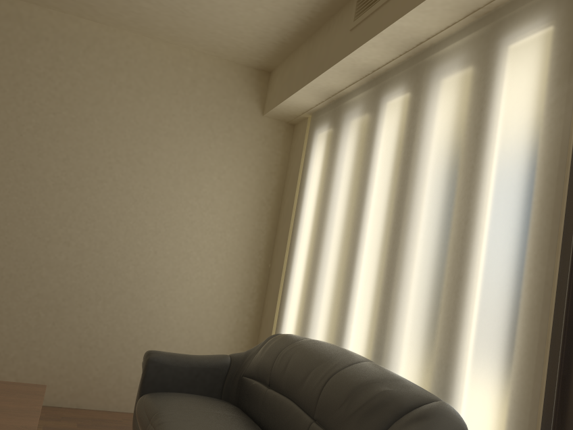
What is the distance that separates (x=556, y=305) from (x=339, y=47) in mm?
2250

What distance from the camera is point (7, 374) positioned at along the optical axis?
449 centimetres

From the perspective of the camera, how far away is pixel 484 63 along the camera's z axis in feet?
8.93

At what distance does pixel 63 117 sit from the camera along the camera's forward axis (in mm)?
4715

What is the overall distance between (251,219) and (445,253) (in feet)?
8.73

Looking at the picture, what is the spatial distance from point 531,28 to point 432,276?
1155 millimetres

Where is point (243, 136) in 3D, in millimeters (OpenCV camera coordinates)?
(-370, -675, 5185)

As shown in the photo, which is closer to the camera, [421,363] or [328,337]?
[421,363]

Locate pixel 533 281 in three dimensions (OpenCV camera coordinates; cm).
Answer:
(90, 24, 216)

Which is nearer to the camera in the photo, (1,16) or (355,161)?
(355,161)

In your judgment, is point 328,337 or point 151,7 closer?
point 328,337

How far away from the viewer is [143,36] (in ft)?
16.2

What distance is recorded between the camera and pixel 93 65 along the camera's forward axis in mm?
4810

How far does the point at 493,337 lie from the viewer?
2305 mm

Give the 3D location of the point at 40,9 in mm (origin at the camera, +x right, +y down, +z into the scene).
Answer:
(-1915, -1596, 4700)

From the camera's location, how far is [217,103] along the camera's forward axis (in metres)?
5.12

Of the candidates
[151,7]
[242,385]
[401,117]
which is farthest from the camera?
[151,7]

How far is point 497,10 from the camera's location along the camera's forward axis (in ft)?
8.87

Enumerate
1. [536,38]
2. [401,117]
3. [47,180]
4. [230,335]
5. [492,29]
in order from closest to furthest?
1. [536,38]
2. [492,29]
3. [401,117]
4. [47,180]
5. [230,335]

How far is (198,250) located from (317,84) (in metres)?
1.74

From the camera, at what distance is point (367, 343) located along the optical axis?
10.7ft

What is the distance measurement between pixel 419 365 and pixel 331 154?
1.94 meters

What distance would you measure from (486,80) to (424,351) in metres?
1.26
